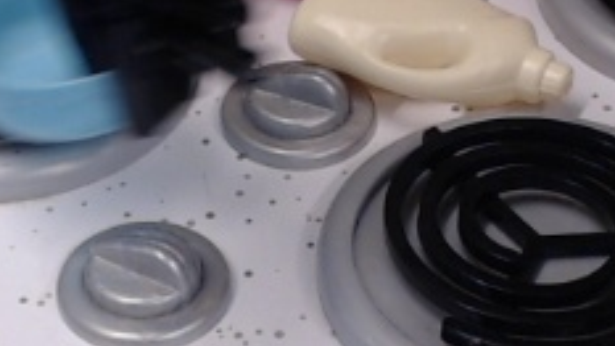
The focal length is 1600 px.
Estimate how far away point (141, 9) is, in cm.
44.9
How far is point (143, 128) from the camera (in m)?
0.485
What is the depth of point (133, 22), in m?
0.447
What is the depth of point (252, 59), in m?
0.442
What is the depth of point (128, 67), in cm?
46.1
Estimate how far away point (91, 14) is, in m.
0.470
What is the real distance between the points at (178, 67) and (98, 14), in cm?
2.8
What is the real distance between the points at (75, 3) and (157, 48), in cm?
2.9
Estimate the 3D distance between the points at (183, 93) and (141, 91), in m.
0.027
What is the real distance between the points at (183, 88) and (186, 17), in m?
0.042
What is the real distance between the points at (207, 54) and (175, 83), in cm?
4.2
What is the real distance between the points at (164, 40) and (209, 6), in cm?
3.2
